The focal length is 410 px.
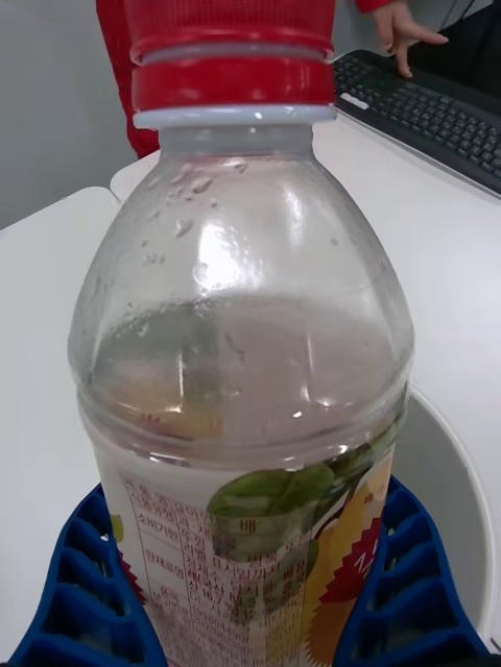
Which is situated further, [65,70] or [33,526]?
[65,70]

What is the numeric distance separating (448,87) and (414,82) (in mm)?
59

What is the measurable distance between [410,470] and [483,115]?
68.6 centimetres

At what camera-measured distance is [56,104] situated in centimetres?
120.7

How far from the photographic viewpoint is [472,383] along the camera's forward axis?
484 millimetres

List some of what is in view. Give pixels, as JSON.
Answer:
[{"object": "bottle", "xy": [240, 343]}]

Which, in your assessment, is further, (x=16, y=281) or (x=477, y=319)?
(x=16, y=281)

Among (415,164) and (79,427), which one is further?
(415,164)

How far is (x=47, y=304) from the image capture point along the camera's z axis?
22.69 inches

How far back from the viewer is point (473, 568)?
0.211 m

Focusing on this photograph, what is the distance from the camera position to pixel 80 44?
114.2 cm

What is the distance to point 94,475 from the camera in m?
0.458

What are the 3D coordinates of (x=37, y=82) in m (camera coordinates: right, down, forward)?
(-0.589, -0.716, 1.140)

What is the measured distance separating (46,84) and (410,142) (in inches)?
41.36

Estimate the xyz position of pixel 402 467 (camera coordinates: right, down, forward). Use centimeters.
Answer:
(10.7, 9.0, 28.0)

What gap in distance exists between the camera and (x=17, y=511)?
1.462 feet

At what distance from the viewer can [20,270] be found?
1.998 feet

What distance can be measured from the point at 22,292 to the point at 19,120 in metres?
0.880
